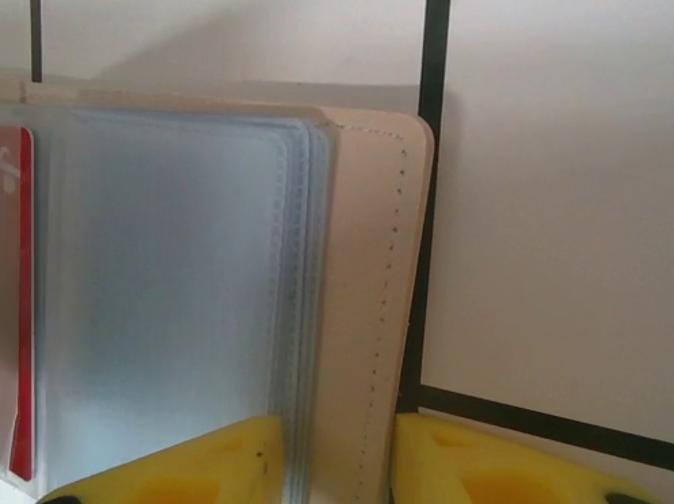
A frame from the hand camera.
(1) Please report the distance between the lens and the tan leather-like bifold card holder at column 374, row 320. Answer in m. Digits only.
Solution: 0.086
(2) Give an estimate of the distance between the surface at column 34, row 336 and the tan leather-like bifold card holder at column 374, row 320. Answer in m. Digits only.
Solution: 0.085
(3) Tell me the distance from the viewpoint to the surface at column 41, row 282. Answer in m. Digits only.
Solution: 0.119
(4) How far is the surface at column 195, row 449 away from the surface at column 41, row 282 (m)? Digits only.
Solution: 0.066
(5) Depth order question: does the surface at column 468, row 466 come after the surface at column 189, row 121 going away from the camera? Yes or no?
Solution: no
(6) The surface at column 195, row 449 and the surface at column 34, row 336: which is further from the camera?
Solution: surface at column 34, row 336
(7) Report the depth value at the surface at column 514, row 94. Answer in m. Digits only.
Solution: 0.078
